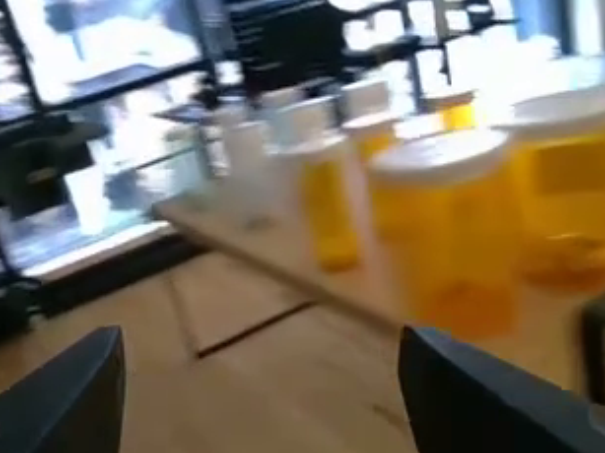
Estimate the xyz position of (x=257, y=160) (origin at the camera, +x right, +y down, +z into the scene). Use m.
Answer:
(-0.033, -0.046, 0.451)

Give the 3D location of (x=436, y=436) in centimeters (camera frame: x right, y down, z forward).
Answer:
(1.9, 3.0, 9.5)

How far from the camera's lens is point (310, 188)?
29.8 centimetres

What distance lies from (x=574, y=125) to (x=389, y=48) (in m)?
2.523

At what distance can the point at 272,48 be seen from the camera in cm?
245.7

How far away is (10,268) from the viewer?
0.707 meters

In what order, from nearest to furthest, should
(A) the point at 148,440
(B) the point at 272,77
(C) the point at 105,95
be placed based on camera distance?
(A) the point at 148,440
(B) the point at 272,77
(C) the point at 105,95

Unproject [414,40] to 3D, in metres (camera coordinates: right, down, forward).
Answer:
(0.444, -0.755, 2.701)

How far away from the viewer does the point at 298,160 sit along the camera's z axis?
29.2 cm

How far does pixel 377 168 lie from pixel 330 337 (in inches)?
13.26

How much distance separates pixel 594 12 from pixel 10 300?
4.707 meters

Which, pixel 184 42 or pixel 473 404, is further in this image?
pixel 184 42

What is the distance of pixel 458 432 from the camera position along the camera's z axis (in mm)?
89

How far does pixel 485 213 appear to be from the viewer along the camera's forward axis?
0.221 meters

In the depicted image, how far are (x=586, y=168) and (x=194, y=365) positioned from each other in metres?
0.386

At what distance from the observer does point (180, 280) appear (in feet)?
2.390

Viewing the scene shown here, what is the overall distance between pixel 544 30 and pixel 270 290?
14.792 feet

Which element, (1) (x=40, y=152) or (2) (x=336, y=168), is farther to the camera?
(1) (x=40, y=152)

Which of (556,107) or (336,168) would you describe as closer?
(556,107)

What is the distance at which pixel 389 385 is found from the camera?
463mm

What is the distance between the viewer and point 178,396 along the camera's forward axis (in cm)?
49.9

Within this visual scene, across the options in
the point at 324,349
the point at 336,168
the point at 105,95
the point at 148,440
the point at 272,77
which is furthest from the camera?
the point at 105,95

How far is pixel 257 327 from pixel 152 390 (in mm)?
114
